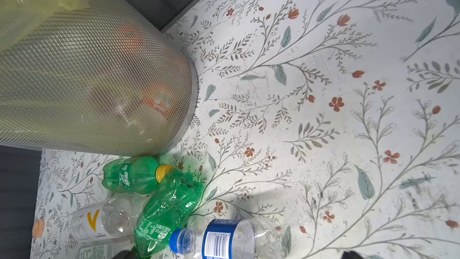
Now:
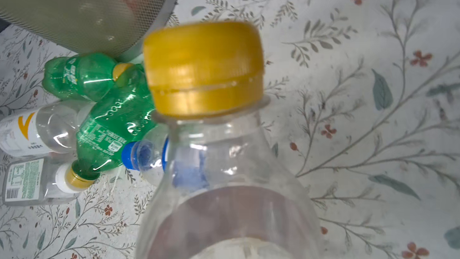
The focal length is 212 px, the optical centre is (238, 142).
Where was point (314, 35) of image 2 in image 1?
[306, 135]
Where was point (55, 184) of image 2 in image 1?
out of view
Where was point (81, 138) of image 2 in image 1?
[138, 233]
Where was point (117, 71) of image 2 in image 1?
[159, 173]
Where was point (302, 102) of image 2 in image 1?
[305, 191]
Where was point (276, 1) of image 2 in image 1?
[274, 106]
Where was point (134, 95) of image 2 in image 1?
[175, 197]
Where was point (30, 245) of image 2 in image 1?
out of view
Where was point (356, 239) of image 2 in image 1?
out of view
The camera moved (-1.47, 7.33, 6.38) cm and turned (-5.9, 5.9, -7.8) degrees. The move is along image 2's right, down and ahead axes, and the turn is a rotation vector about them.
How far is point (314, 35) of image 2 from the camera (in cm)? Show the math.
Same point in image 1: (306, 135)
Lens distortion: small, but non-square pixels can throw off triangulation
Depth by eye ≈ 21.0 cm
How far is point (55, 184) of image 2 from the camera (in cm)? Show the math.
Same point in image 1: out of view, so can't triangulate
Depth by eye ≈ 27.7 cm
